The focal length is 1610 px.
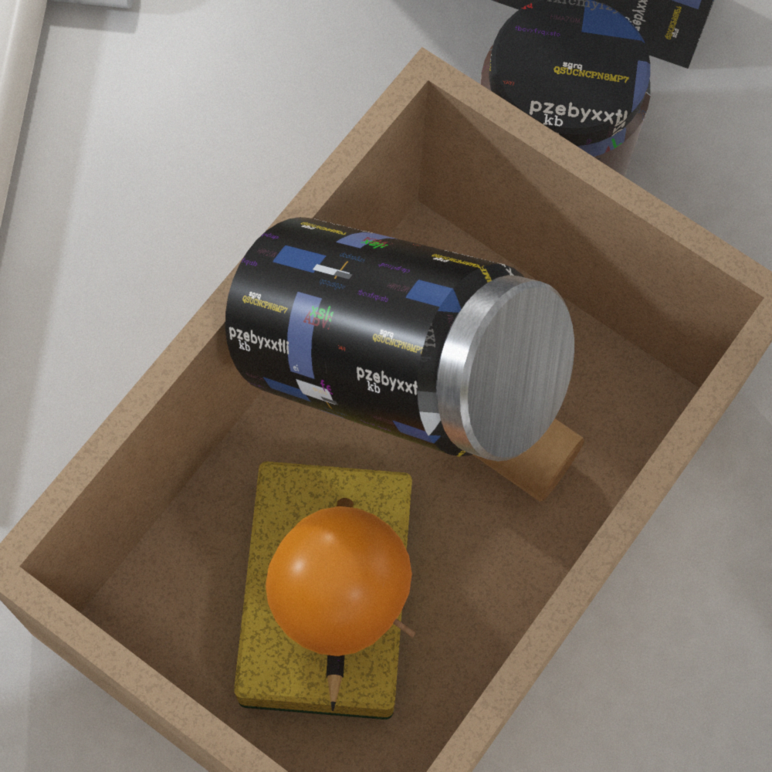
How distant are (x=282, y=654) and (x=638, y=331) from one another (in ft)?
0.769

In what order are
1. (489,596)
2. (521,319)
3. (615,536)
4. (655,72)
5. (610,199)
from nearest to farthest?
(521,319)
(615,536)
(610,199)
(489,596)
(655,72)

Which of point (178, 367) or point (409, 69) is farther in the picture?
point (409, 69)

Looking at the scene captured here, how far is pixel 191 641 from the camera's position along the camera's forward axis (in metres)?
0.741

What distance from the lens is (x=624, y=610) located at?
29.66 inches

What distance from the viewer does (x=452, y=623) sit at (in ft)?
2.449

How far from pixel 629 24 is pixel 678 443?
0.704 ft

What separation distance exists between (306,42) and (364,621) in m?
0.350

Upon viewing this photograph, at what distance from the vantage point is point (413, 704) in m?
0.733

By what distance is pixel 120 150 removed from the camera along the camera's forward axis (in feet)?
2.731

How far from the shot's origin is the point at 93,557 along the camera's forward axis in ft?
2.328

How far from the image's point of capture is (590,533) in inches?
30.04

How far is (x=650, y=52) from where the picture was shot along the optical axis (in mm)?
855

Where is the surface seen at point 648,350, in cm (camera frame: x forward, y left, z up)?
(79.3, -12.9, 1.7)

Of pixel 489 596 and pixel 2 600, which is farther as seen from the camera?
pixel 489 596

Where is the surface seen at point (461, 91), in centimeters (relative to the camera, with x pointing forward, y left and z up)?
(71.1, -3.3, 13.0)

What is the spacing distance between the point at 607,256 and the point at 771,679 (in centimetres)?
21.0
